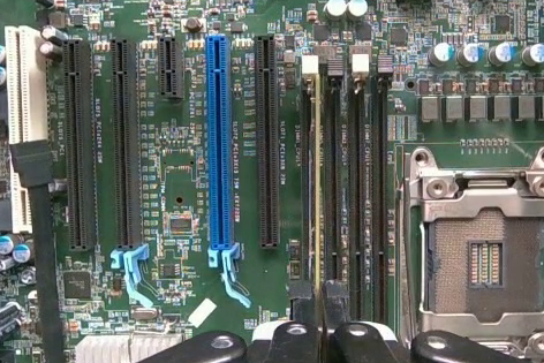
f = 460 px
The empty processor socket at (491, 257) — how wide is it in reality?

1.9 inches.

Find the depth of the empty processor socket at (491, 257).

7.9 inches.

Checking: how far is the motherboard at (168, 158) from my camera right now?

7.9 inches.

